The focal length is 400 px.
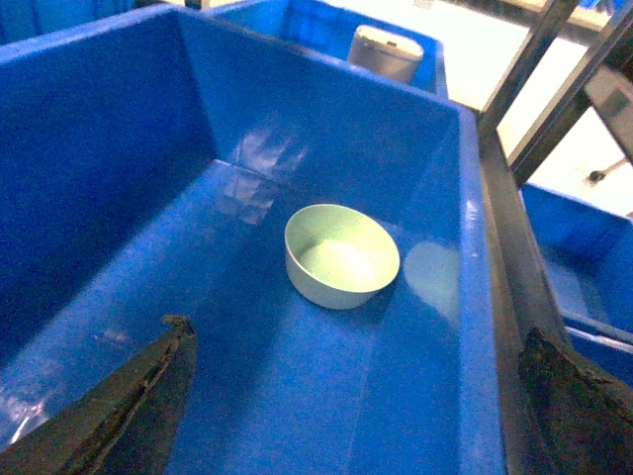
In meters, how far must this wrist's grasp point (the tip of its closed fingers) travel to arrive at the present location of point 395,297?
0.288

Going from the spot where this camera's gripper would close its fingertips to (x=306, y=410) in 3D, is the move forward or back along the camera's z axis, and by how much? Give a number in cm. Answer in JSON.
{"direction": "forward", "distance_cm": 21.5}

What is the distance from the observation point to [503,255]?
57.1cm

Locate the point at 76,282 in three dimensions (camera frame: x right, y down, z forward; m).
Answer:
(-0.221, 0.033, 0.346)

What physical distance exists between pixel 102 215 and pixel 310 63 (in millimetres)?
271

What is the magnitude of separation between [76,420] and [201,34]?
0.460 m

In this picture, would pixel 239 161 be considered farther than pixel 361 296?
Yes

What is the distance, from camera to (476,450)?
15.0 cm

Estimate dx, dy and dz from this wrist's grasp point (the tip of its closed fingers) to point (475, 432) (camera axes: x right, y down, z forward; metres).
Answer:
(0.049, 0.051, 0.054)

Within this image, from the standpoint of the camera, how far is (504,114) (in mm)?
797

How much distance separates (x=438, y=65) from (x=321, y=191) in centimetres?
29.4

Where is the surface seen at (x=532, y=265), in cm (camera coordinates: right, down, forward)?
(28.1, 2.8, 54.0)

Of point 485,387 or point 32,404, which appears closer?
point 485,387

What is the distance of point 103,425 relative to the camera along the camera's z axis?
0.065 meters

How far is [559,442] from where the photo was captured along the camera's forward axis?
0.086 meters

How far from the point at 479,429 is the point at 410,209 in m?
0.342

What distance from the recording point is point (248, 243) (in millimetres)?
438

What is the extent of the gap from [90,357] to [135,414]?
0.280 metres

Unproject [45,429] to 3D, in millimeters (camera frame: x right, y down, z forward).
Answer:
(-46, 30, 64)

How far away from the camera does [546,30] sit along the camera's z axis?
2.257 feet

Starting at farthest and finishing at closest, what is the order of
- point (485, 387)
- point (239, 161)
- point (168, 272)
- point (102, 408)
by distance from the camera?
point (239, 161), point (168, 272), point (485, 387), point (102, 408)

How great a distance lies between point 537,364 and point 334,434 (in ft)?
0.818

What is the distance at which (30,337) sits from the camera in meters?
0.301

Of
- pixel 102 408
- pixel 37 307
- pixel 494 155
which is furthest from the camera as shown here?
pixel 494 155

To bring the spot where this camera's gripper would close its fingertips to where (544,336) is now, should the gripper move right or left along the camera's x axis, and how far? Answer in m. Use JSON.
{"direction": "right", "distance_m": 0.042}

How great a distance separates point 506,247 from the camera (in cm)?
57.9
